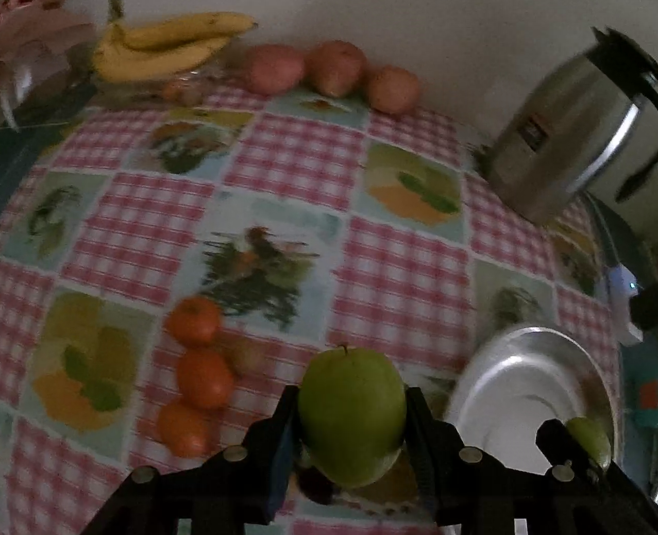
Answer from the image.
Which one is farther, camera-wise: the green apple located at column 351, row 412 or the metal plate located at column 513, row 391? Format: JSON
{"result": "metal plate"}

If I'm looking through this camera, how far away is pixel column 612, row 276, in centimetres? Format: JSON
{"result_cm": 33.1}

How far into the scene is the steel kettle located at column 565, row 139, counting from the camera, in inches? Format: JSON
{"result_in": 9.8}

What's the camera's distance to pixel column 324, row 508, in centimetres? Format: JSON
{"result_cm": 16.9}

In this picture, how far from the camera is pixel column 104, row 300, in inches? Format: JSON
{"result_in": 8.3}

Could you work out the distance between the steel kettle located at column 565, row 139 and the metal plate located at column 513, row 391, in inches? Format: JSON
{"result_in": 10.5}

